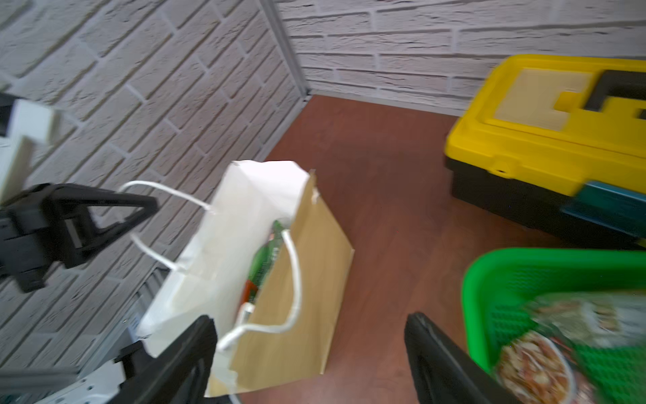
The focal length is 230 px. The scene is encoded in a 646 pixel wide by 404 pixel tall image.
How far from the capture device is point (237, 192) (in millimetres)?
308

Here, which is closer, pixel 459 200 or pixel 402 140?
pixel 459 200

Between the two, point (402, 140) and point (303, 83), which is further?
point (303, 83)

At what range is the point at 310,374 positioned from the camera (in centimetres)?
35.0

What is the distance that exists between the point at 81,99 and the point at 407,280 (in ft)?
2.265

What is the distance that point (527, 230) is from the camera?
36.6cm

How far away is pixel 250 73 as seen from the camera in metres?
0.666

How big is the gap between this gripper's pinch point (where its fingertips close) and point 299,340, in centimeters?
24.7

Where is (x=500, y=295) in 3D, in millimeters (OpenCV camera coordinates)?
(264, 127, 319)

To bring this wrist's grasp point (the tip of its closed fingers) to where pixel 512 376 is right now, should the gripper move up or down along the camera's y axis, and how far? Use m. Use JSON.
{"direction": "down", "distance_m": 0.146}

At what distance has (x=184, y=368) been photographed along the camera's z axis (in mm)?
70

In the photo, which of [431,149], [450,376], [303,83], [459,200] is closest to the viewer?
[450,376]

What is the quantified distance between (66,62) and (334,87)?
1.920ft

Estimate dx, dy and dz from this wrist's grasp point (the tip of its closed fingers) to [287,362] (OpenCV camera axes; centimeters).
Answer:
(-3.3, 13.7, 18.5)

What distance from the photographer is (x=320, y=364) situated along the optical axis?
1.247 feet

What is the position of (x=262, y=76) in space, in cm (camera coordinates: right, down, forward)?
(-15.6, -35.1, 70.0)

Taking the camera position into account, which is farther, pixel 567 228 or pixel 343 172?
pixel 343 172

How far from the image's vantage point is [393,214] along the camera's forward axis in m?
0.477

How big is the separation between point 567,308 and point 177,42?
2.603 ft

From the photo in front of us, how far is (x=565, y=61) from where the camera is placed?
11.59 inches

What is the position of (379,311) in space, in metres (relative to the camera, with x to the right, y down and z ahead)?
(0.116, 0.184, 0.399)

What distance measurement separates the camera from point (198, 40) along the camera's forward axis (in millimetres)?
541

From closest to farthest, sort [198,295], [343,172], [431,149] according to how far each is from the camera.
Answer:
[198,295] < [431,149] < [343,172]

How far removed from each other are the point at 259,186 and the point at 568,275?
1.295 feet

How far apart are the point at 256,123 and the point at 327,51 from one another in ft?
0.957

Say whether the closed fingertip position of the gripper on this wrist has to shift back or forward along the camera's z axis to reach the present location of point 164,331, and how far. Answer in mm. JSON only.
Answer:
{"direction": "forward", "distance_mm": 150}

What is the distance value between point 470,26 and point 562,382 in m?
0.504
